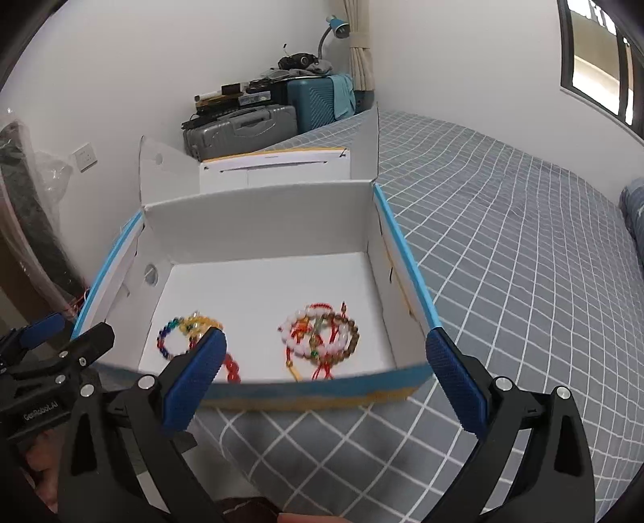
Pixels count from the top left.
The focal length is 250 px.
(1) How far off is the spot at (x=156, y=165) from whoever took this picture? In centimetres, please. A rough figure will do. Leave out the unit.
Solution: 31
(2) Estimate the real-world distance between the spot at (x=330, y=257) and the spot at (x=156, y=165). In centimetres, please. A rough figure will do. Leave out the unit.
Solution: 33
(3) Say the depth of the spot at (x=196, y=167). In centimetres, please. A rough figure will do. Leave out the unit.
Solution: 47
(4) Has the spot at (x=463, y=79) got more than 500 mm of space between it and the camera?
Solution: yes
